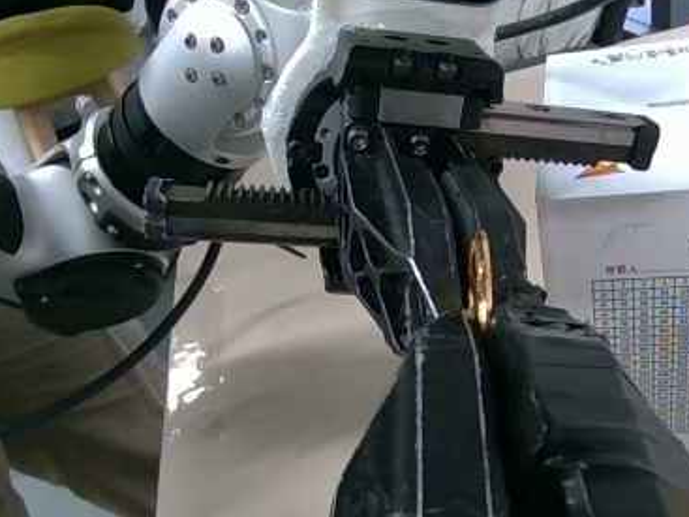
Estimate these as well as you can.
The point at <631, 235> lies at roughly 23.3 centimetres from the camera.
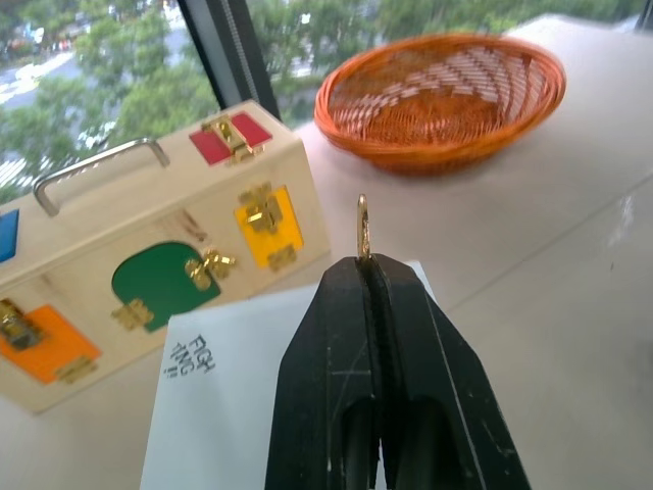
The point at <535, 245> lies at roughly 35.8 centimetres from the camera.
